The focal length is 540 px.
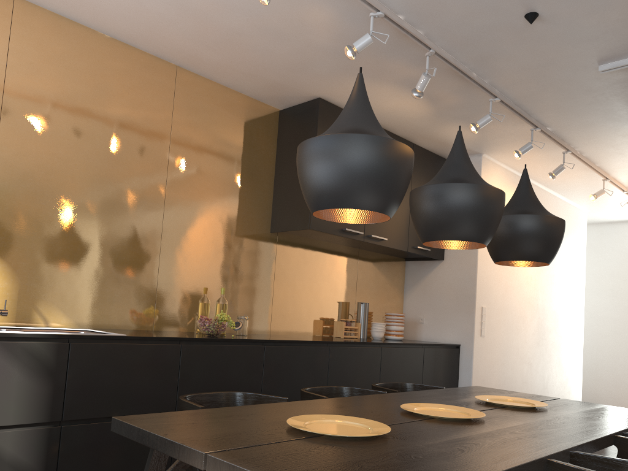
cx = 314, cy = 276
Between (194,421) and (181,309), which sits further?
(181,309)

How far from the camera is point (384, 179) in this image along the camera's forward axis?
68.5 inches

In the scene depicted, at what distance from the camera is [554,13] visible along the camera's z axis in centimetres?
295

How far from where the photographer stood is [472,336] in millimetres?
5269

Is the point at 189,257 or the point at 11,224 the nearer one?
the point at 11,224

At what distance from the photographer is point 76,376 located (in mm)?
2686

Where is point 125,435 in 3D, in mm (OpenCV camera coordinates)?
(-601, 506, 1728)

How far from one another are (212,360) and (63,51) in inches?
82.7

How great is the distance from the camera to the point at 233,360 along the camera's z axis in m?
3.37

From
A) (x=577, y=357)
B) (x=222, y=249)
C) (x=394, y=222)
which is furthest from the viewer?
(x=577, y=357)

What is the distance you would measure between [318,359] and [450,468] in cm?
250

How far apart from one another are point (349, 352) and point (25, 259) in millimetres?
2302

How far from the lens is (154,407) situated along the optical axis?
9.79ft

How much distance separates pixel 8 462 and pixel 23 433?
0.43ft

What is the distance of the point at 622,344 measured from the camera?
26.0 ft

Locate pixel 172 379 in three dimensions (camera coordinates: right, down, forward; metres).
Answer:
(-0.80, 0.59, 3.06)

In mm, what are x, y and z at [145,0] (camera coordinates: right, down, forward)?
(-964, -1575, 3095)

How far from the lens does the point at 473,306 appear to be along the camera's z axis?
5296mm

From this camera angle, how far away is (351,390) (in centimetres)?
311

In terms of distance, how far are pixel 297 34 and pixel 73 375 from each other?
2.36 m

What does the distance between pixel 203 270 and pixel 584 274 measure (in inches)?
224

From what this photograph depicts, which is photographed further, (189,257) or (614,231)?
(614,231)

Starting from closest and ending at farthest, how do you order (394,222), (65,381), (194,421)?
(194,421), (65,381), (394,222)
